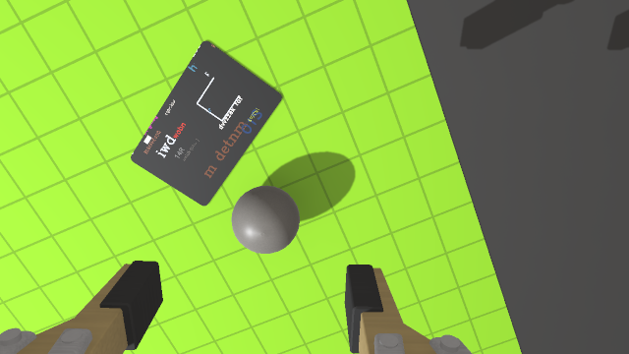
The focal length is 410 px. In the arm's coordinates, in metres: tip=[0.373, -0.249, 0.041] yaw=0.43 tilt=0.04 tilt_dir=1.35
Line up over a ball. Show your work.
Ball: at (265, 219)
Spot straight below the gripper: (276, 174)
Error right in the image ≈ -0.004 m
Error up in the image ≈ -0.014 m
Image right, in the arm's axes = (cos(yaw), sin(yaw)) = (cos(0.43), sin(0.43)) = (0.909, 0.417)
Image up, in the arm's axes = (-sin(yaw), cos(yaw)) = (-0.417, 0.909)
Move = error right × image right + error up × image up = -0.004 × (0.909, 0.417) + (-0.014) × (-0.417, 0.909) = (0.002, -0.014) m
Goal = tip + move = (0.373, -0.249) + (0.002, -0.014) = (0.375, -0.263) m
Distance to move = √(0.002² + (-0.014)²) = 0.014 m
Lined up before the move (within 0.02 m)? 0.014 < 0.02, so yes
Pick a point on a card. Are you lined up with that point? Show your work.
Card: at (205, 124)
Spot straight below the gripper: (276, 174)
Error right in the image ≈ -0.041 m
Error up in the image ≈ 0.031 m
Image right, in the arm's axes = (cos(yaw), sin(yaw)) = (cos(0.43), sin(0.43)) = (0.909, 0.417)
Image up, in the arm's axes = (-sin(yaw), cos(yaw)) = (-0.417, 0.909)
Move = error right × image right + error up × image up = -0.041 × (0.909, 0.417) + 0.031 × (-0.417, 0.909) = (-0.050, 0.011) m
Goal = tip + move = (0.373, -0.249) + (-0.050, 0.011) = (0.323, -0.238) m
Distance to move = √((-0.050)² + 0.011²) = 0.051 m
Lined up (within 0.02 m)? 0.051 ≥ 0.02, so no
